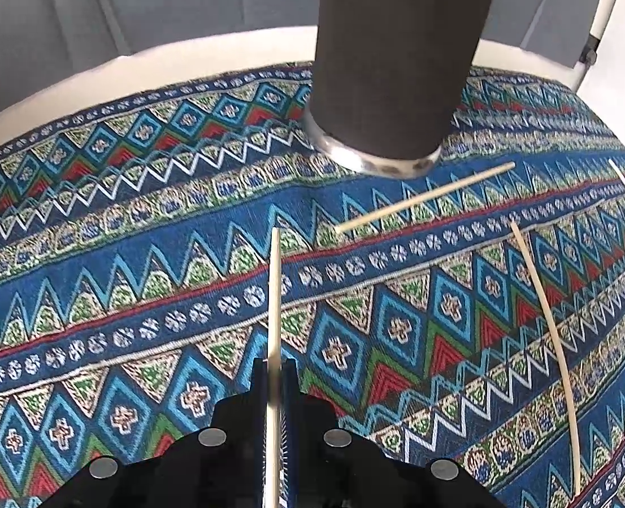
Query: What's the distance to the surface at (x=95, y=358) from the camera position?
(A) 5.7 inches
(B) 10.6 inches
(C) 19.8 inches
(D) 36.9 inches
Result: (A)
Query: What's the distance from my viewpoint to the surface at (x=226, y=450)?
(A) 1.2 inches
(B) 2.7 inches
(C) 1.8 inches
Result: (B)
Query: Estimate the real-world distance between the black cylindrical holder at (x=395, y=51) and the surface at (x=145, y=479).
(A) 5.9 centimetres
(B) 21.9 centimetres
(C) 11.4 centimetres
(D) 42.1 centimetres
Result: (B)
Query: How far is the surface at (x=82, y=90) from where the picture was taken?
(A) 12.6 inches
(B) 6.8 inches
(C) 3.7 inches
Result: (A)
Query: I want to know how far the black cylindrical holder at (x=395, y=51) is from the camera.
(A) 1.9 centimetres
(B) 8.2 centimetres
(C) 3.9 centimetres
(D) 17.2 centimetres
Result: (D)
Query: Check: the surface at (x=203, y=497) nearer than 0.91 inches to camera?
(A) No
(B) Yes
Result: (A)
